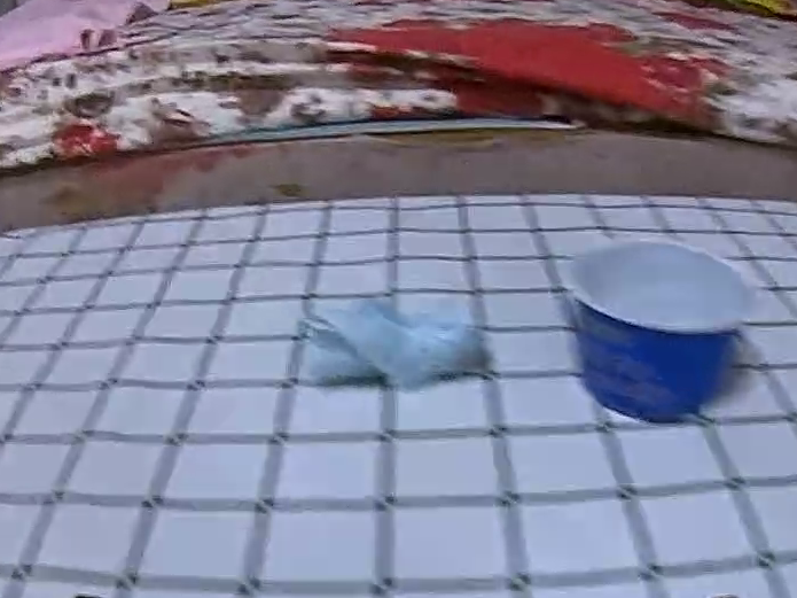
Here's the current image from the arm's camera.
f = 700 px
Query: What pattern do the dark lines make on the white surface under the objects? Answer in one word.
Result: Grid
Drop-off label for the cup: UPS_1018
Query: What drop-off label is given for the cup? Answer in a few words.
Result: UPS_1018
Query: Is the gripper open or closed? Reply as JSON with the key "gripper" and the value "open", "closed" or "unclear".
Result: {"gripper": "unclear"}
Query: Could you tell me how far apart the item at (420, 91) and the blue cup at (662, 333) really are?
Result: The item at (420, 91) and the blue cup at (662, 333) are 34.8 cm apart.
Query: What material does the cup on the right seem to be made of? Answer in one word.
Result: Plastic
Query: Longest visible extent of the crumpled light-blue tissue at (391, 339)?
Result: Based on the photo, the length of the crumpled light-blue tissue at (391, 339) is estimated at 8.1 cm.
